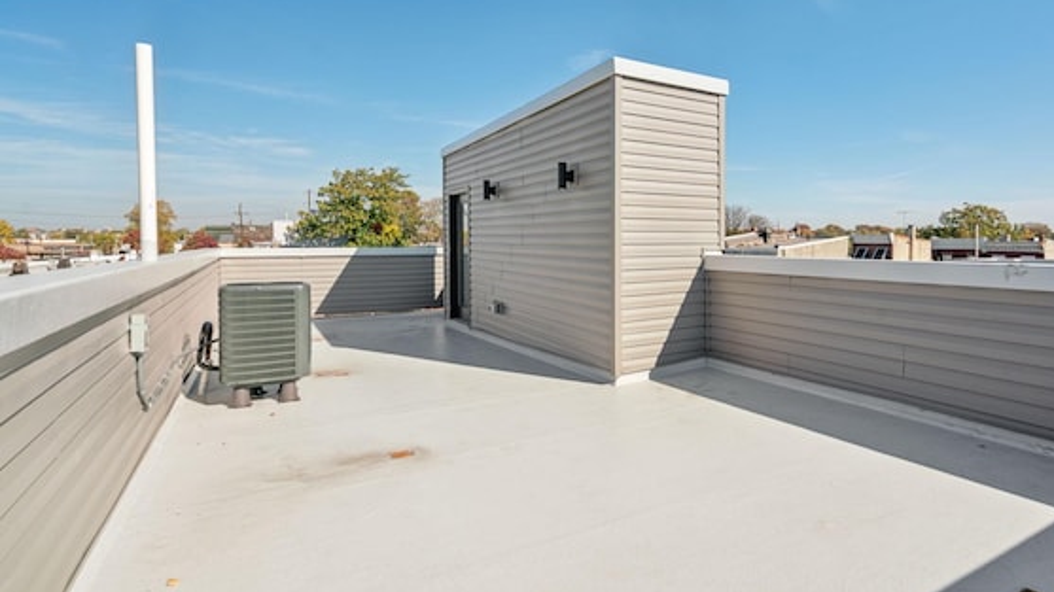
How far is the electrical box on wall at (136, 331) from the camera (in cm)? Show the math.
Opposite edges: (138, 313), (138, 355)
Actual size ≈ 20.1 cm
Size in the image = 355 - 313 = 42 px
Focal length ≈ 530 px
Distance = focal length * actual size / size in the image = 530 * 20.1 / 42 = 253.6 cm
